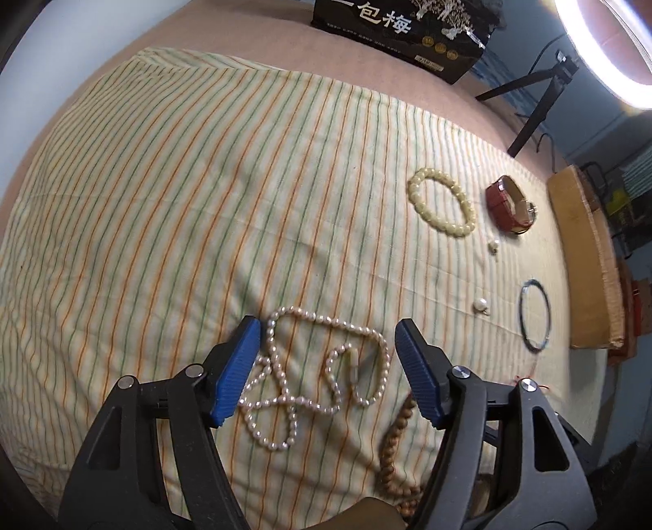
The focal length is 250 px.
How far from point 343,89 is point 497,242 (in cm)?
18.4

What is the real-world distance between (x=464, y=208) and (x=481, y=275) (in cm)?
5.6

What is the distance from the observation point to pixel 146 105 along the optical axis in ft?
0.413

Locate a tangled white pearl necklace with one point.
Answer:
(350, 326)

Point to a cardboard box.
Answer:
(582, 253)

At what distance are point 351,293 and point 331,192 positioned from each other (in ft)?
0.198

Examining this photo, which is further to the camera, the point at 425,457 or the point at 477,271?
the point at 477,271

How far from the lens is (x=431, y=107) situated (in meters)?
0.225

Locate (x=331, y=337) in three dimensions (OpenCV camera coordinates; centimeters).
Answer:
(0.2, 4.0, 12.1)

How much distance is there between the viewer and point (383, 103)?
0.627 ft

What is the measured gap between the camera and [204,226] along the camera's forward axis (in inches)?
4.68

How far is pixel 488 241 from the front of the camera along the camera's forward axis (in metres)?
0.176

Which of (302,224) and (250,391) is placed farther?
(302,224)

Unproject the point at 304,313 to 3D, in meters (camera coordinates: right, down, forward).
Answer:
(-0.011, 0.027, 0.120)

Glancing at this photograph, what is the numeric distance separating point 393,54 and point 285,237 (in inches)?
12.58

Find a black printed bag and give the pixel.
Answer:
(407,32)

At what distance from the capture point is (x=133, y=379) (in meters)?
0.062

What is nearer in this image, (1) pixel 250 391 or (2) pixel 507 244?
(1) pixel 250 391

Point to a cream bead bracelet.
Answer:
(443, 201)

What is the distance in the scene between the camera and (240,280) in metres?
0.117

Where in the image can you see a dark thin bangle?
(534,316)

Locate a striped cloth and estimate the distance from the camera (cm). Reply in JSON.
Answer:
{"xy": [203, 183], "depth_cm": 12.5}

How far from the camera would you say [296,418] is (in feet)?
0.342
